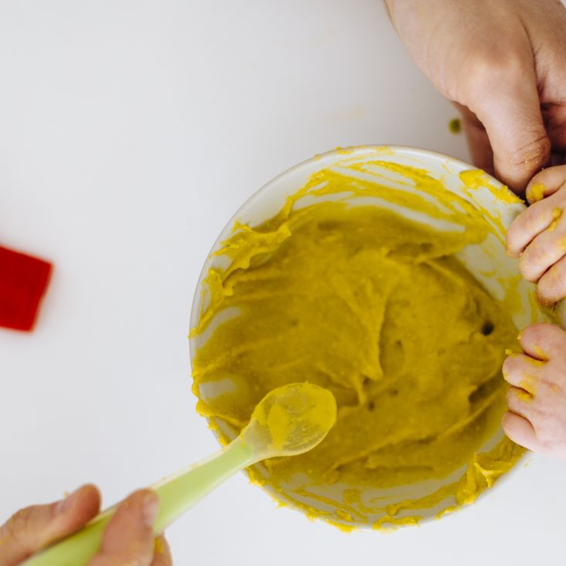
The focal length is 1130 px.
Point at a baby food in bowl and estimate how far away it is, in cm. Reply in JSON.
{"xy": [369, 329], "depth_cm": 48.0}
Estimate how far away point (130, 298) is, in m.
0.485
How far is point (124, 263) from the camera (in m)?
0.485
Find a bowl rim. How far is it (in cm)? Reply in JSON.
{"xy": [358, 154], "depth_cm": 43.3}
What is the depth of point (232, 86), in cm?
48.8
